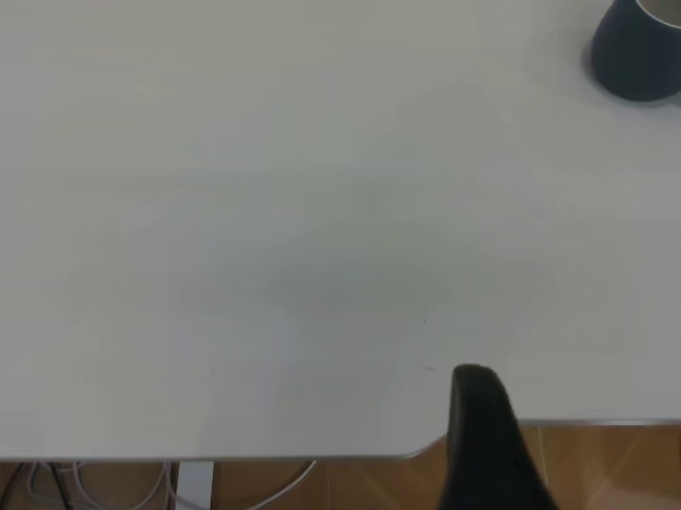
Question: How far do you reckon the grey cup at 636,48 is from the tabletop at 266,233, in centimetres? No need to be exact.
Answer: About 33 centimeters

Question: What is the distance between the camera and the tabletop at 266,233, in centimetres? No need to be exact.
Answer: About 52 centimeters

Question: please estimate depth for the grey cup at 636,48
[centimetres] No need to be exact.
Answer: About 52 centimeters

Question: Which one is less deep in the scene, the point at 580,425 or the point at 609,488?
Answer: The point at 580,425

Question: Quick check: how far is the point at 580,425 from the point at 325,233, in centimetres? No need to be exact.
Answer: About 24 centimeters

